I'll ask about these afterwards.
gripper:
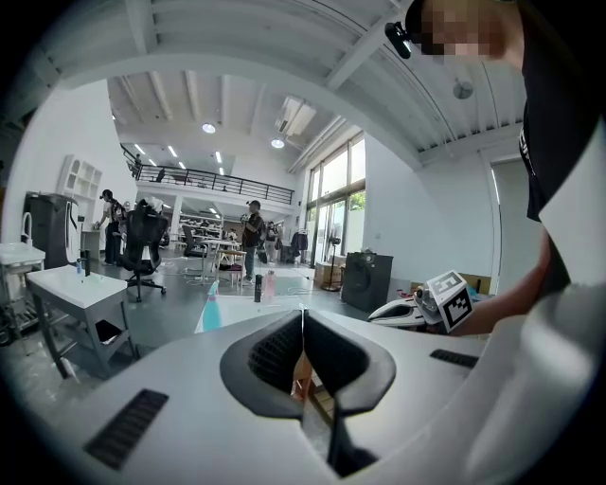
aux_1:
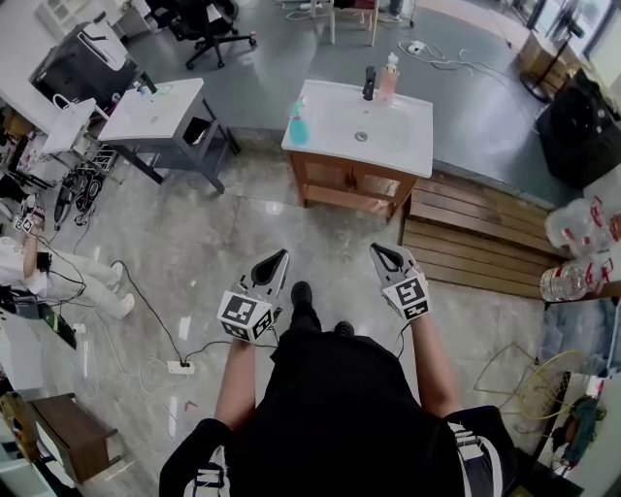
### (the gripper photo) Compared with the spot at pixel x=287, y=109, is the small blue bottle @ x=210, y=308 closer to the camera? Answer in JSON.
{"estimate": true}

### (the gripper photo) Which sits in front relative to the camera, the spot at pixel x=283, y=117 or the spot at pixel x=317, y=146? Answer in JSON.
{"estimate": "spot at pixel x=283, y=117"}

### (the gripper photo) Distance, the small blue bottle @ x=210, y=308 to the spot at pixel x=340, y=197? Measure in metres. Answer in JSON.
{"estimate_m": 4.70}

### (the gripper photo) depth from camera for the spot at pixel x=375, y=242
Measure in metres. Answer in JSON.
{"estimate_m": 2.90}

